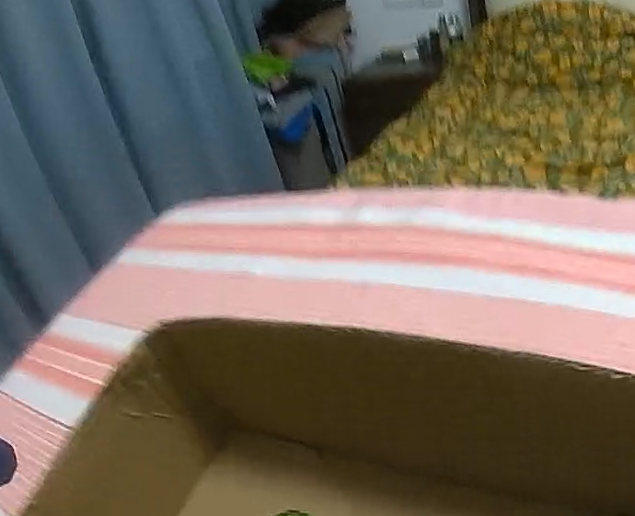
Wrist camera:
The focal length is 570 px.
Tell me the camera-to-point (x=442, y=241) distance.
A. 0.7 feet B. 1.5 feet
B
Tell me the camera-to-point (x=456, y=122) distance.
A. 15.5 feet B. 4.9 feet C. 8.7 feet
B
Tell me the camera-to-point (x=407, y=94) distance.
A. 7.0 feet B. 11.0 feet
A
